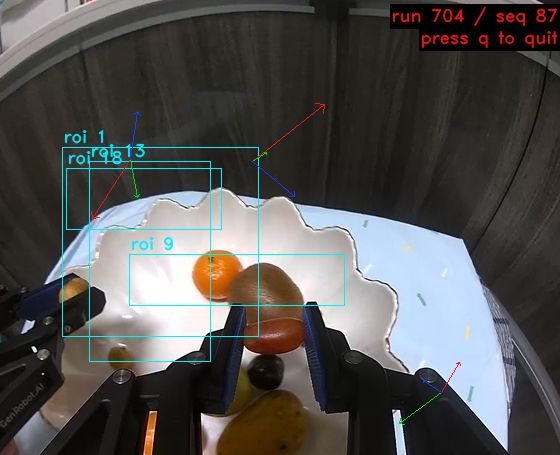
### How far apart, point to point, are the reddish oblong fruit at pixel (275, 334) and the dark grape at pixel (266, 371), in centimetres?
7.7

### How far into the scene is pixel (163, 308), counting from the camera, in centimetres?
21.8

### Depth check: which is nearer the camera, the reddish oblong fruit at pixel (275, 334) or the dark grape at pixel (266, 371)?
reddish oblong fruit

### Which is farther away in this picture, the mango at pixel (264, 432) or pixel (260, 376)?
pixel (260, 376)

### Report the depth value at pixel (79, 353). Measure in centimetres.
14.7

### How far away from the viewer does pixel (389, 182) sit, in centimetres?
42.2

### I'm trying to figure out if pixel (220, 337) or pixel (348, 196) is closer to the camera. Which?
pixel (220, 337)

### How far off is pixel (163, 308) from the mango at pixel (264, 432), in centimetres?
15.3

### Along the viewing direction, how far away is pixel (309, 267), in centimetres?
21.4

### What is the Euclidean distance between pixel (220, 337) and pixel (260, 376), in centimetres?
9.4

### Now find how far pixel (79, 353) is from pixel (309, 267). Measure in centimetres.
22.4

